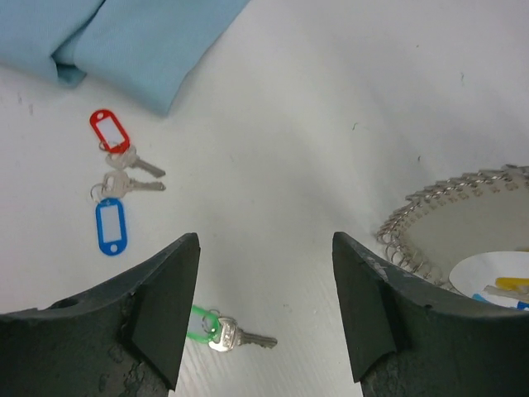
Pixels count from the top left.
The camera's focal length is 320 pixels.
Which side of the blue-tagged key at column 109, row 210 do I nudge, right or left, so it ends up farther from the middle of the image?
right
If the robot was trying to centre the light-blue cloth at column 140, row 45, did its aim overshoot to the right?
yes
